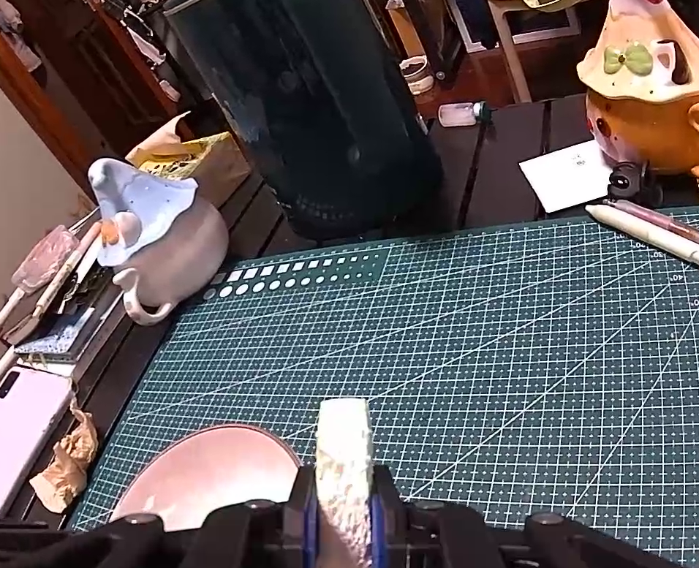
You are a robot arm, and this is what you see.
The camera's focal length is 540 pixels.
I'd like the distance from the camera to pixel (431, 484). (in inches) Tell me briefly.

Roughly 9.7 inches.

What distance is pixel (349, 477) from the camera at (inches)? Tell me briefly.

Looks like 4.6 inches.

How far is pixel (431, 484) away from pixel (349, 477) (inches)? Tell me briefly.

Estimated: 5.7 inches.

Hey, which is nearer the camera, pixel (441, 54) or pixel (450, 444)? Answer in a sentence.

Pixel (450, 444) sits closer.

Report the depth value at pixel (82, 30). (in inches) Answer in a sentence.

It's about 88.7 inches away.

